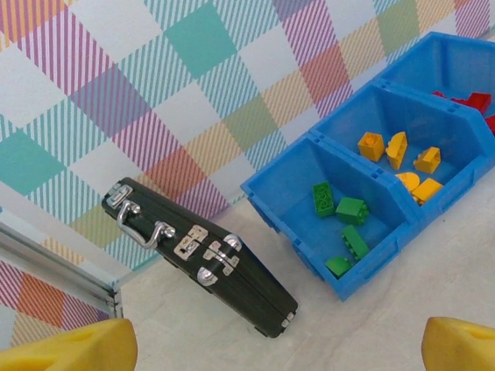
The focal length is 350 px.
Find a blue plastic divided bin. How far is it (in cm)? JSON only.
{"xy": [456, 66], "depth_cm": 62.7}
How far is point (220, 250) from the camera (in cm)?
37.1
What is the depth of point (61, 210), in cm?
61.7
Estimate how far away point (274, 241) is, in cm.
63.1
